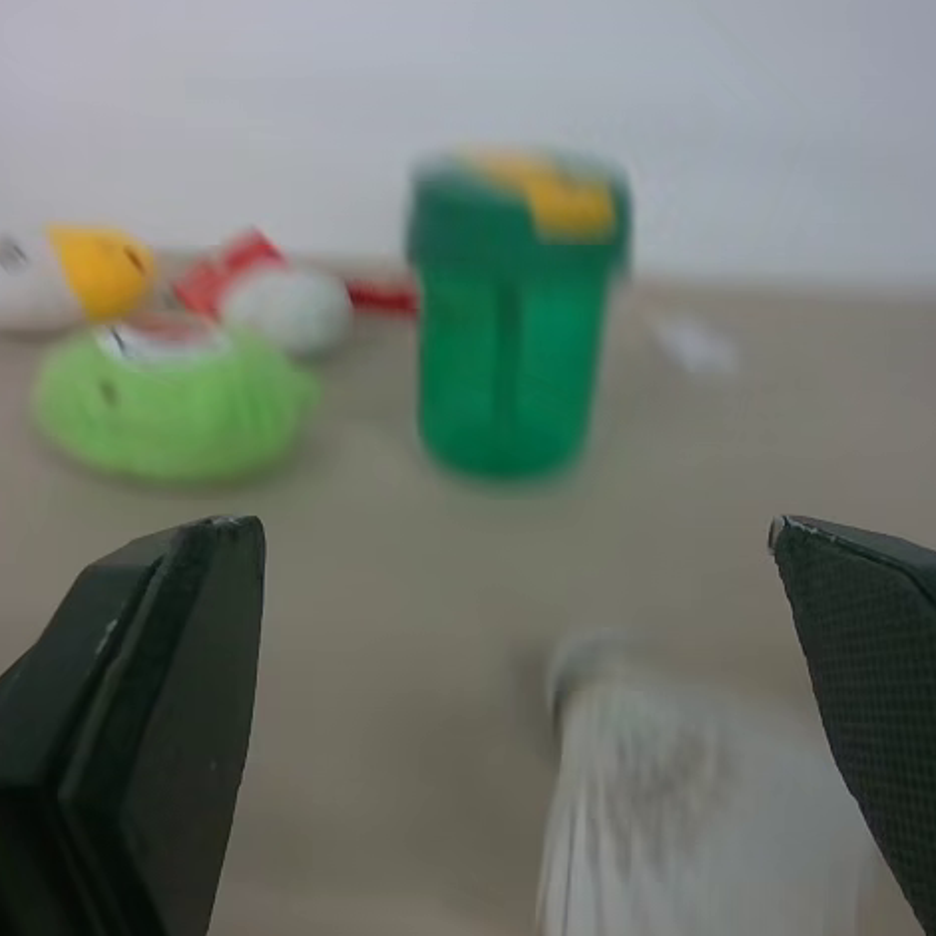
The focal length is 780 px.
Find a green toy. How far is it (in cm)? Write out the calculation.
Position in the image: (164, 397)
Endpoints: (39, 374), (301, 422)
Size in pixels = sqrt((301 - 39)^2 + (422 - 374)^2) = 266 px
Physical size ≈ 10.1 cm
Distance from the camera = focal length * physical size / size in pixels = 780 * 10.1 / 266 = 29.6 cm
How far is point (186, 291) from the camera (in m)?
0.429
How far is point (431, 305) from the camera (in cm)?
29.5
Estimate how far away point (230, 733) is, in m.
0.084
